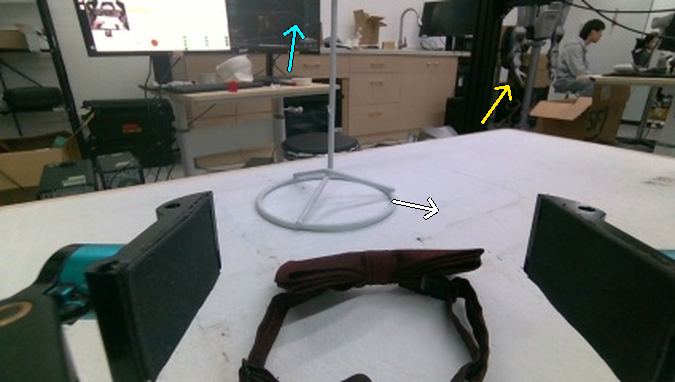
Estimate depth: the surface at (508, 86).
3.35 meters
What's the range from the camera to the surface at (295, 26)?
1.87 meters
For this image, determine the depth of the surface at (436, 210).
0.33 meters
